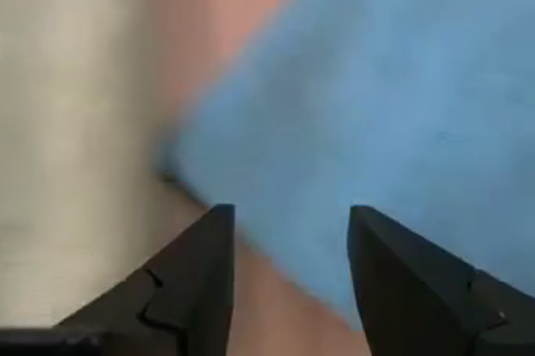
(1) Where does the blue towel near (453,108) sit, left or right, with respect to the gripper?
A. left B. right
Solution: B.
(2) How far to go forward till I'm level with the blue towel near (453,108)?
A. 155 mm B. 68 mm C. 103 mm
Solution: B.
